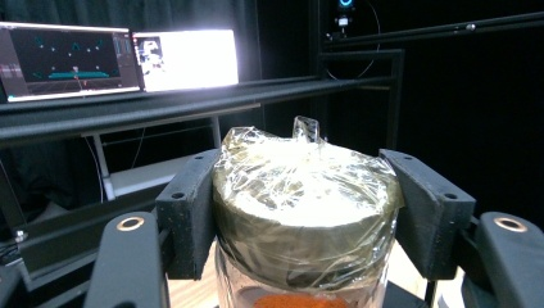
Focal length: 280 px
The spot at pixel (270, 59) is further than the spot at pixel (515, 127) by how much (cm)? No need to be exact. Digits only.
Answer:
67
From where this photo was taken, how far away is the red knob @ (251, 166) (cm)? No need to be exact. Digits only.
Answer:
not found
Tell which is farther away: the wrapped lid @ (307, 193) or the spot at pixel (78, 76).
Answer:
spot at pixel (78, 76)
